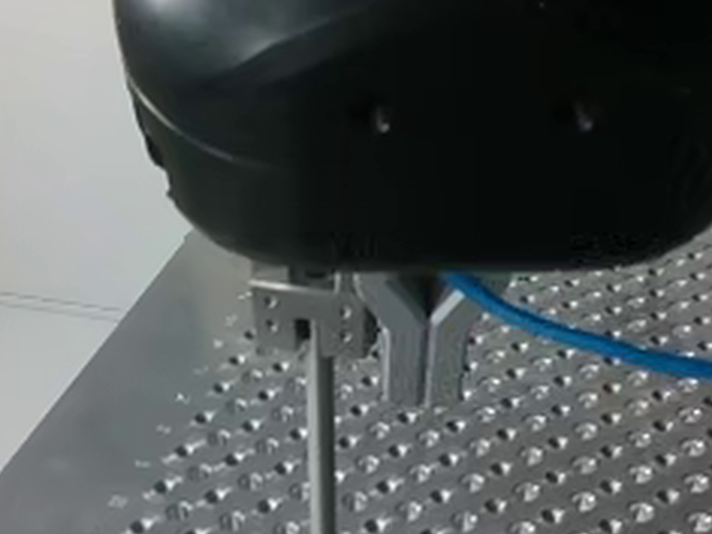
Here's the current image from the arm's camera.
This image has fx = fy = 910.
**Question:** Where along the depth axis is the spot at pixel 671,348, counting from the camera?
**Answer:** Approx. 0.41 metres

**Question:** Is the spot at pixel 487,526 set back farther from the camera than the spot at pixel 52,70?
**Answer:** No

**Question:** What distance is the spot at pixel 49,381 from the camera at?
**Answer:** Approx. 1.49 metres

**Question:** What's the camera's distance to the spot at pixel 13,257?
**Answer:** Approx. 1.61 metres

